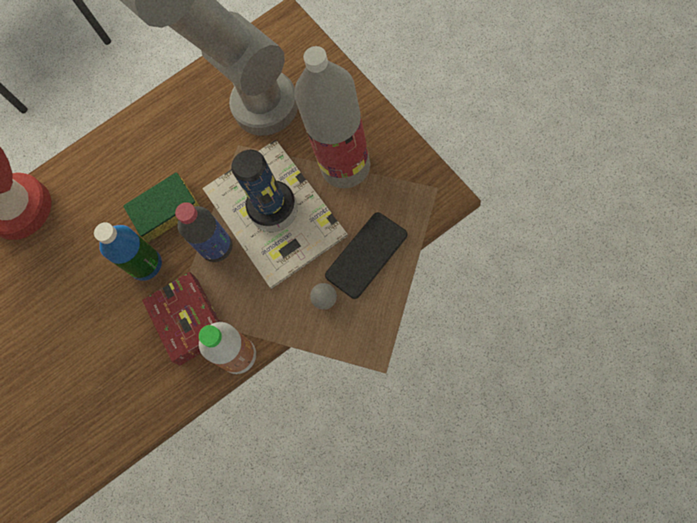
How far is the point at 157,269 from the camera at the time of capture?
44.41 inches

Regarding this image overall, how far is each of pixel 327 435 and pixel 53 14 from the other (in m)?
1.844

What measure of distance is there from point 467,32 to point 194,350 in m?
1.576

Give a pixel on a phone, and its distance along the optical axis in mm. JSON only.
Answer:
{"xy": [366, 255], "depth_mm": 1086}

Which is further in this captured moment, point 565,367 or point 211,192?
point 565,367

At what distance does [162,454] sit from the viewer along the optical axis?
183.7 centimetres

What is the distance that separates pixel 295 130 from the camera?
47.03 inches

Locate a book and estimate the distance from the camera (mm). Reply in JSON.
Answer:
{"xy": [287, 242], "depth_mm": 1111}

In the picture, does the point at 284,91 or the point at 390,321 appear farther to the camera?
the point at 284,91

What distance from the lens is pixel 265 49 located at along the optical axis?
102.2 cm

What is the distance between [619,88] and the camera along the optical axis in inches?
80.07

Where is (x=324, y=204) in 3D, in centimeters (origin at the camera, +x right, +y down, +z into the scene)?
(-4.1, -9.8, 112.6)

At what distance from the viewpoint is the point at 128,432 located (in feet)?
3.439

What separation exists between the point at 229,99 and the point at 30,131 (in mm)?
1394

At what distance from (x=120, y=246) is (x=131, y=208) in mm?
144

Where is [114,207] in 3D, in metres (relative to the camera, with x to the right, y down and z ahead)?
(-0.425, -0.098, 1.189)

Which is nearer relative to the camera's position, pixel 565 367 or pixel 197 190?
pixel 197 190

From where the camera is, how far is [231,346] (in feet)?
3.144

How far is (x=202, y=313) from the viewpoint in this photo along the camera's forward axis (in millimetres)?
1059
